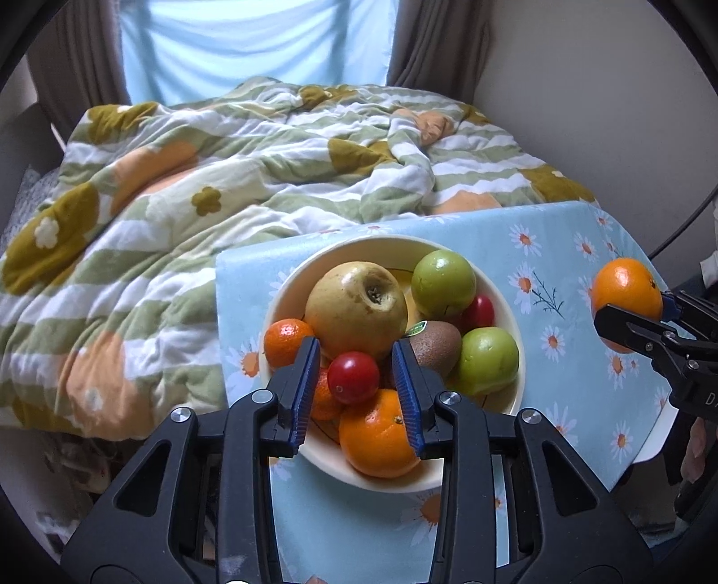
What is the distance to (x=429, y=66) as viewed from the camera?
105.3 cm

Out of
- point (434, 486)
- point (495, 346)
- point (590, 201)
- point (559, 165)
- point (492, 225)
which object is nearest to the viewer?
point (434, 486)

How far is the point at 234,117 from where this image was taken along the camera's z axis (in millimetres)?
635

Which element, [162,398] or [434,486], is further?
[162,398]

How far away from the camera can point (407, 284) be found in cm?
24.6

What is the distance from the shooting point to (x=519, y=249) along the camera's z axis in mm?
302

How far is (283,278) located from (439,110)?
97.7 cm

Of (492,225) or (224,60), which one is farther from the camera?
(224,60)

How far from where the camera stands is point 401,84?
1160mm

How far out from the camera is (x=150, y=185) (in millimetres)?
497

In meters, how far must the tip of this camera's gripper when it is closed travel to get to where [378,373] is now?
0.04

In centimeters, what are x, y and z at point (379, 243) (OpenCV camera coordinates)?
(1.9, -2.7, 23.8)

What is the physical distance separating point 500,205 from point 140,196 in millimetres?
842

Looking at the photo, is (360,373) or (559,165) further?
(559,165)

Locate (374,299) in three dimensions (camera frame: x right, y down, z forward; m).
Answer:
(0.011, 0.015, 0.173)

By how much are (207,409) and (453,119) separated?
1087mm

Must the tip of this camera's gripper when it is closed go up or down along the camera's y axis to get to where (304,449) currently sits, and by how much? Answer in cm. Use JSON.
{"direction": "down", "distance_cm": 6.9}

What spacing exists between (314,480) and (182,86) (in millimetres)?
1488

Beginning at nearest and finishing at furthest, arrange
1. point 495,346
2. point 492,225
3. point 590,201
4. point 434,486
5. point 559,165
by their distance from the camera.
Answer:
point 434,486
point 495,346
point 492,225
point 590,201
point 559,165

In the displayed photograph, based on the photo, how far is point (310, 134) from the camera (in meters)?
0.63

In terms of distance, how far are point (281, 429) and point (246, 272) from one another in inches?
7.98

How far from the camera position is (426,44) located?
37.20 inches

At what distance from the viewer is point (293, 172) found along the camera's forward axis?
0.59 m

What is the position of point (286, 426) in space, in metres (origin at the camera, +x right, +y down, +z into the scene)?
(-0.020, 0.043, 0.067)

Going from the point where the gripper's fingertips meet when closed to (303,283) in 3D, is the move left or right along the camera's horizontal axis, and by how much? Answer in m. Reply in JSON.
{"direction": "left", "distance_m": 0.041}

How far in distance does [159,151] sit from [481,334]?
72.5cm

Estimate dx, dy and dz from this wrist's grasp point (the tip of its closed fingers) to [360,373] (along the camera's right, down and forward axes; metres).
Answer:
(0.002, 0.019, 0.016)
